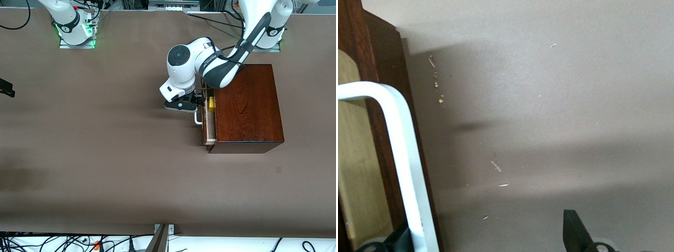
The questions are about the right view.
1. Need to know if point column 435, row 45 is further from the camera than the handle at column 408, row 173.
yes
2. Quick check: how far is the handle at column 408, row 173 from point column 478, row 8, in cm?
20.6 cm
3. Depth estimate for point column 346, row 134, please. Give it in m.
0.128 m
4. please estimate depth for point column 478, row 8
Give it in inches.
10.0 in
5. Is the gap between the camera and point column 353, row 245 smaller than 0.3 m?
yes
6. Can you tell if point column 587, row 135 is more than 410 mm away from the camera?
no
